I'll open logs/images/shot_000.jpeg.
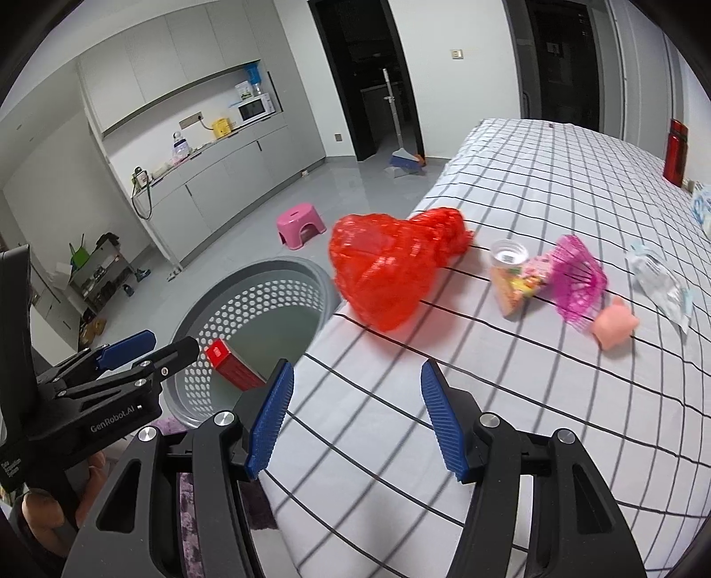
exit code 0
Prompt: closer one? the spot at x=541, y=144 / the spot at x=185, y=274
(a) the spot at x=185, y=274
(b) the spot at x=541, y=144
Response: b

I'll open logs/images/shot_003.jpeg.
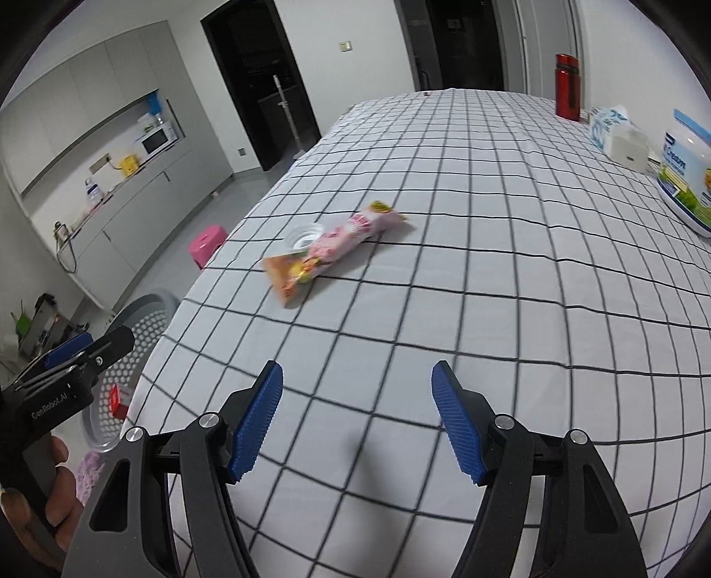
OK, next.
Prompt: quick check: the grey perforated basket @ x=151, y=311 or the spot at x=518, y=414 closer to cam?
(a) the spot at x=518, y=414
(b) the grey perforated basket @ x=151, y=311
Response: a

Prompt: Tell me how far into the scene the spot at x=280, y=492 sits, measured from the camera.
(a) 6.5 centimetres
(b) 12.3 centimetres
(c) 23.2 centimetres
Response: b

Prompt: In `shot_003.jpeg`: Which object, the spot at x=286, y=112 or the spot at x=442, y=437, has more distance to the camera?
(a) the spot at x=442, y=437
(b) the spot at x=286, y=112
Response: b

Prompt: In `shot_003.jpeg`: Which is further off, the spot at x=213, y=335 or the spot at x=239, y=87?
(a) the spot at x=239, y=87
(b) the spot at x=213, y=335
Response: a

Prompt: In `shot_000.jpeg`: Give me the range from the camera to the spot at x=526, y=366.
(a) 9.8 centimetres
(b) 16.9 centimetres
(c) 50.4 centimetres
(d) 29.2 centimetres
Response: b

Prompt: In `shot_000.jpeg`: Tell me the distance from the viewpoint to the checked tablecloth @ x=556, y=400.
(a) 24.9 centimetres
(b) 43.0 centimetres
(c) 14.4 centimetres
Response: c

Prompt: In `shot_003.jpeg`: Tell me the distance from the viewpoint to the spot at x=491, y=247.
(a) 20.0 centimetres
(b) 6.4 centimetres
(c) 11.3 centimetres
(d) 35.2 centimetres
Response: a

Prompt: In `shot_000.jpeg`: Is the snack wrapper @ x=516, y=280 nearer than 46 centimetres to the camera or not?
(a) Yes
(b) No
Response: a

